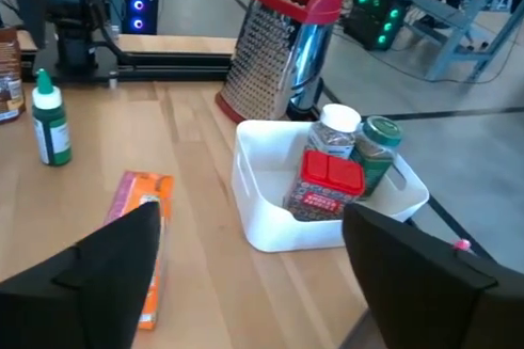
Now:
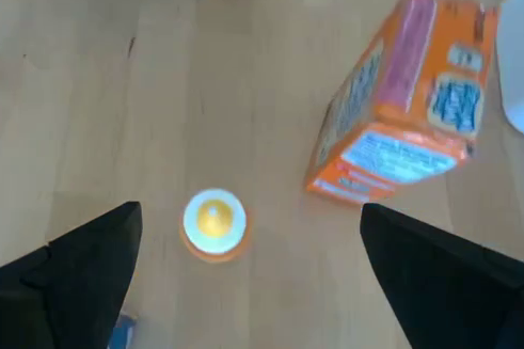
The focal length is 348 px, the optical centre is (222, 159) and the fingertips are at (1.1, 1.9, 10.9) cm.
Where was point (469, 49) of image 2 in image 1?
[152, 196]
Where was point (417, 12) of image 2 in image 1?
[126, 181]
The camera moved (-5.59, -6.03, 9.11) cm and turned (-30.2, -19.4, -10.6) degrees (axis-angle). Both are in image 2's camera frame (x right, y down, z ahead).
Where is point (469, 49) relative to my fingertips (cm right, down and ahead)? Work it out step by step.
Same point in image 1: (152, 196)
Lens distortion: small
Corrected for the turn = (152, 196) rotated by (30.2, 19.4, 10.6) degrees = (285, -1)
Parallax in x = 285 - 469 = -184 px
Pixels from centre = 285 - 222 = 63 px
Depth = (focal length * move right - pixels from centre * move ahead) / parallax = (348 * (-5.59) - 63 * 9.11) / (-184) = (-1945.32 - 573.93) / (-184) = -2519.25 / (-184) = 13.7 cm
Right of the camera = (x - centre x) * depth / focal length = (469 - 222) * 13.7 / 348 = 9.7 cm
Down from the camera = (y - centre y) * depth / focal length = (49 - 159) * 13.7 / 348 = -4.3 cm
From the fingertips = (right, down, depth) - fingertips = (9.7, -4.3, 13.7) - (1.1, 1.9, 10.9) = (8.6, -6.2, 2.8) cm
Between the fingers? no
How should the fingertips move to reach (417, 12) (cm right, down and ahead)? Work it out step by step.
Same point in image 1: (126, 181)
Lens distortion: small
Corrected for the turn = (126, 181) rotated by (30.2, 19.4, 10.6) degrees = (260, -22)
Parallax in x = 260 - 417 = -157 px
Pixels from centre = 260 - 222 = 38 px
Depth = (focal length * move right - pixels from centre * move ahead) / parallax = (348 * (-5.59) - 38 * 9.11) / (-157) = (-1945.32 - 346.18) / (-157) = -2291.5 / (-157) = 14.6 cm
Right of the camera = (x - centre x) * depth / focal length = (417 - 222) * 14.6 / 348 = 8.2 cm
Down from the camera = (y - centre y) * depth / focal length = (12 - 159) * 14.6 / 348 = -6.2 cm
From the fingertips = (right, down, depth) - fingertips = (8.2, -6.2, 14.6) - (1.1, 1.9, 10.9) = (7.1, -8.1, 3.7) cm
Between the fingers? no
